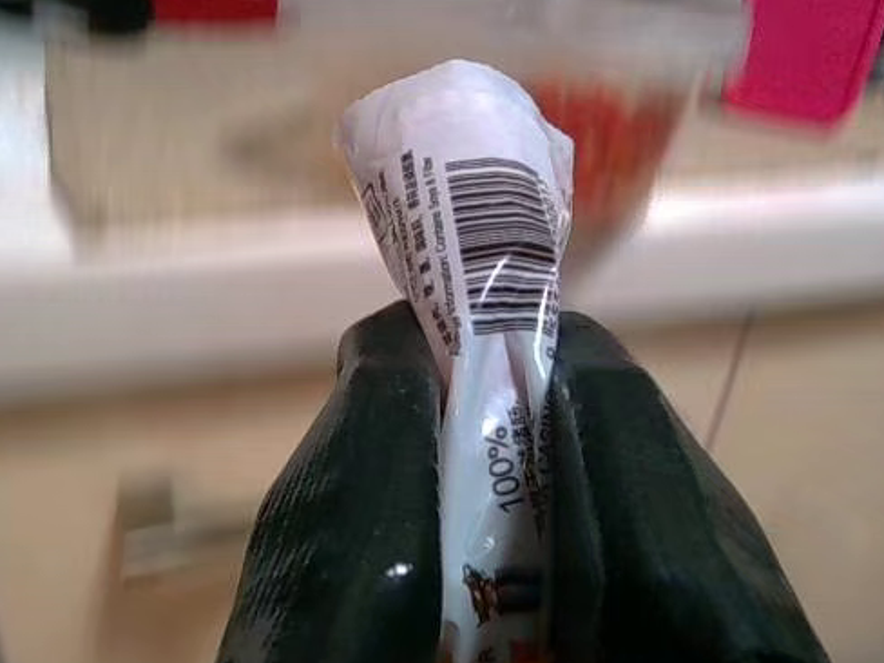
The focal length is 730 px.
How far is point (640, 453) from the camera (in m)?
0.062
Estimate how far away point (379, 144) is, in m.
0.093
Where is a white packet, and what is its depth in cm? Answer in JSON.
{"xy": [462, 174], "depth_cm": 8.4}
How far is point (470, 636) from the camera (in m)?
0.066
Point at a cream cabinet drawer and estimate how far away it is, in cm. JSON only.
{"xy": [93, 636], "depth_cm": 25.2}
